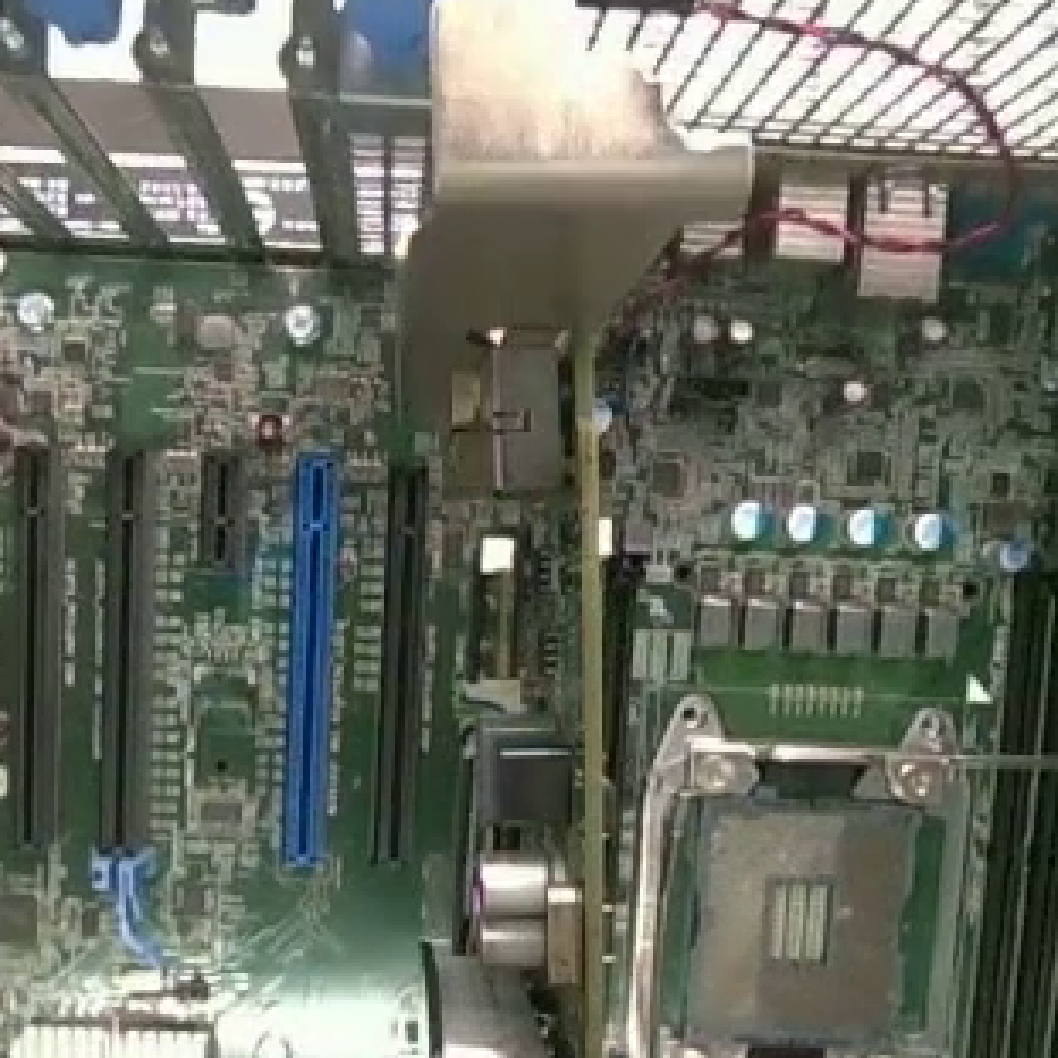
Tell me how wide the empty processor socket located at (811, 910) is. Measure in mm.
48

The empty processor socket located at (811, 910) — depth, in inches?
12.3

